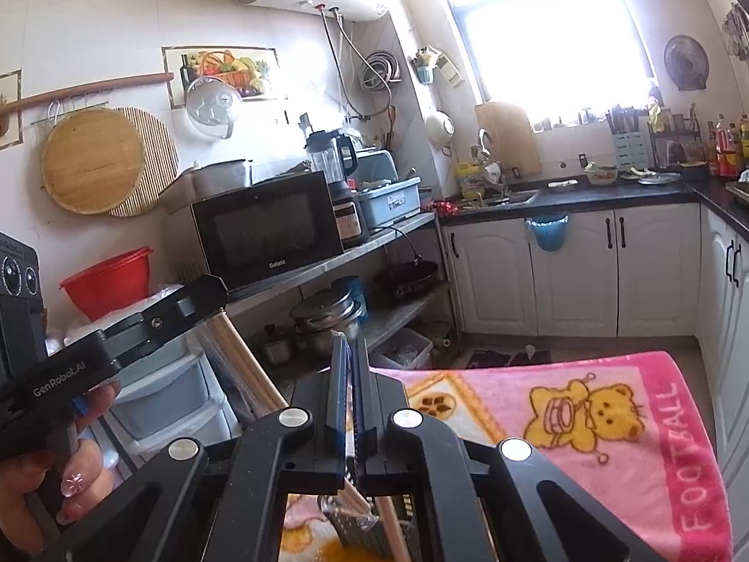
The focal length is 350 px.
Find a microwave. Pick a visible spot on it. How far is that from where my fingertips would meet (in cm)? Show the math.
Where the fingertips would meet: at (350, 358), depth: about 12.9 cm
Microwave: at (265, 229), depth: about 94.2 cm
Ahead = object depth - fingertip depth = 94.2 - 12.9 = 81.3 cm
Right of the fingertips: about -22.6 cm
Down from the fingertips: about -12.7 cm
Straight-line distance = sqrt(ahead^2 + right^2 + down^2) = sqrt(81.3^2 + (-22.6)^2 + (-12.7)^2) = 85.3 cm
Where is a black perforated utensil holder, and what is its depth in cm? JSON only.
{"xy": [371, 535], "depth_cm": 31.4}
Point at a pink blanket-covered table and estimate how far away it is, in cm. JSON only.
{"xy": [608, 429], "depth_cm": 38.3}
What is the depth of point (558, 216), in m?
1.270
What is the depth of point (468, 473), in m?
0.060
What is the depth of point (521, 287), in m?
1.492
